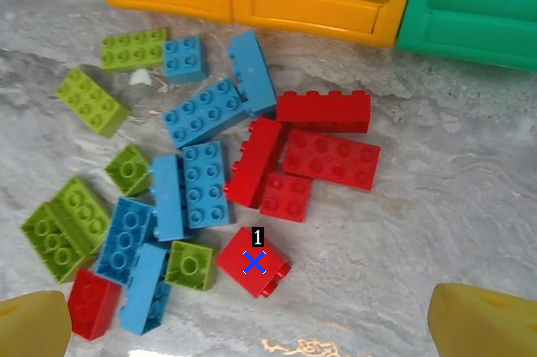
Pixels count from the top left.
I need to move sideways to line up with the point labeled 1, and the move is 0.6cm right.
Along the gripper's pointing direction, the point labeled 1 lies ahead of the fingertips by 13.4cm.
